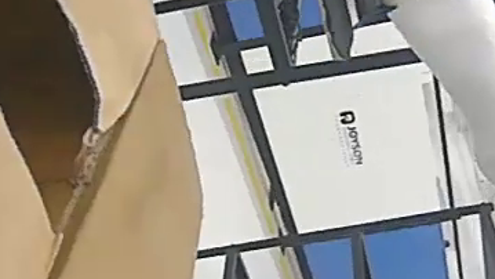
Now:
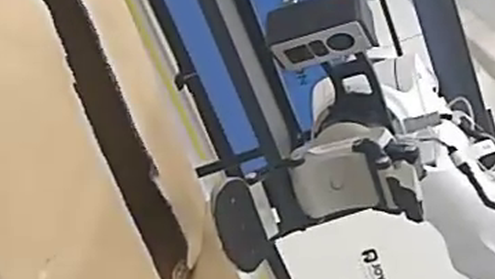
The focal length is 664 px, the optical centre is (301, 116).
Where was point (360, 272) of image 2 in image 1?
[335, 133]
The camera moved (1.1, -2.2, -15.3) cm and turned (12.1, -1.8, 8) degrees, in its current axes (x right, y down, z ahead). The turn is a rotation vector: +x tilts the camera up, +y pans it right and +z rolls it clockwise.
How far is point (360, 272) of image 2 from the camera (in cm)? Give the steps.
In image 1: (335, 133)
Lens distortion: small
Without the rotation = (335, 133) rotated by (-12.1, 1.8, -8) degrees = (369, 269)
Shift in x = 369 - 360 = 9 px, too small to triangulate
Depth by eye ~ 379.7 cm
